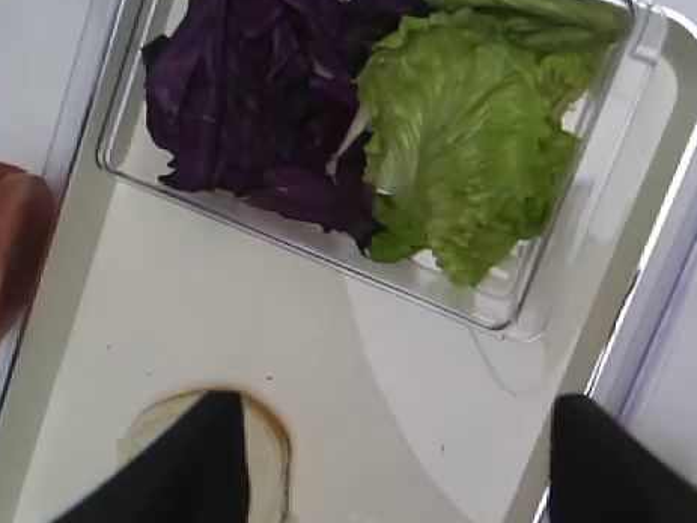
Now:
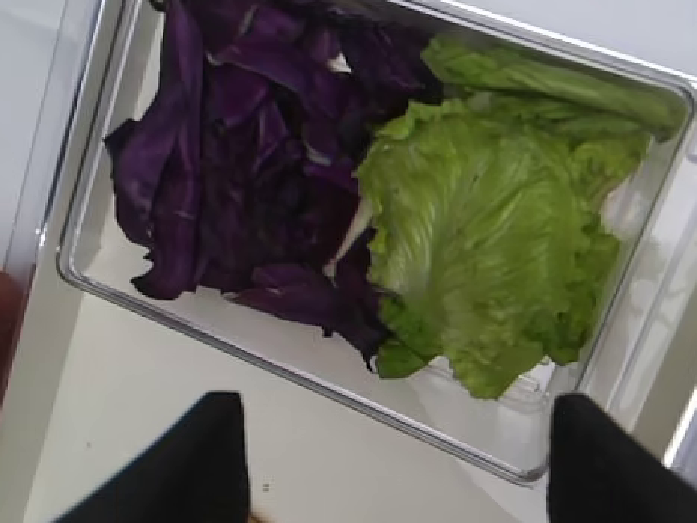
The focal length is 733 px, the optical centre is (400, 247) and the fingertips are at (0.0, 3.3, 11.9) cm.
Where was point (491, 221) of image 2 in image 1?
[469, 118]
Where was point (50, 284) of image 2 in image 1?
[88, 176]
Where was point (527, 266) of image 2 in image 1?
[500, 158]
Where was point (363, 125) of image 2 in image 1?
[362, 43]
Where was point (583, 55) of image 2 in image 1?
out of view
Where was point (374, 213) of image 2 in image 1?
[370, 117]
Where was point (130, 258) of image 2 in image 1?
[156, 162]
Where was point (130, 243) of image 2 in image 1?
[156, 148]
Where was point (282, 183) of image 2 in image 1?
[292, 93]
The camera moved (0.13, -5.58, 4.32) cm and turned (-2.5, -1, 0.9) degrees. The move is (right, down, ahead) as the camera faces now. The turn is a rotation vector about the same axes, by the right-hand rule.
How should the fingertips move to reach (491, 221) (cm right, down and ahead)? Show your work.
Match in image 1: (469, 118)
Lens distortion: small
With the camera's turn undone = (469, 118) rotated by (2.5, 1, -0.9) degrees = (480, 83)
Parallax in y = 83 − 221 = -138 px
Pixels from centre = 83 − 247 = -164 px
Depth = (focal length × move down − pixels from centre × move ahead) / parallax = (733 × (-5.58) − (-164) × 4.32) / (-138) = (-4090.14 − (-708.48)) / (-138) = -3381.66 / (-138) = 24.5 cm
Right of the camera = (x − centre x) × depth / focal length = (491 − 400) × 24.5 / 733 = 3.0 cm
Down from the camera = (y − centre y) × depth / focal length = (221 − 247) × 24.5 / 733 = -0.9 cm
Offset = (right, down, depth) − fingertips = (3.0, -0.9, 24.5) − (0.0, 3.3, 11.9) = (3.0, -4.2, 12.6) cm
Between the fingers? no
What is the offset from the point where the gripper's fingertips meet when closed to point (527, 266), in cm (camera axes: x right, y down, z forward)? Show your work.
Match in image 1: (500, 158)
Lens distortion: small
With the camera's turn undone = (500, 158) rotated by (2.5, 1, -0.9) degrees = (512, 123)
Parallax in y = 123 − 266 = -143 px
Pixels from centre = 123 − 247 = -124 px
Depth = (focal length × move down − pixels from centre × move ahead) / parallax = (733 × (-5.58) − (-124) × 4.32) / (-143) = (-4090.14 − (-535.68)) / (-143) = -3554.46 / (-143) = 24.9 cm
Right of the camera = (x − centre x) × depth / focal length = (527 − 400) × 24.9 / 733 = 4.3 cm
Down from the camera = (y − centre y) × depth / focal length = (266 − 247) × 24.9 / 733 = 0.6 cm
Offset = (right, down, depth) − fingertips = (4.3, 0.6, 24.9) − (0.0, 3.3, 11.9) = (4.3, -2.7, 13.0) cm
Between the fingers? no
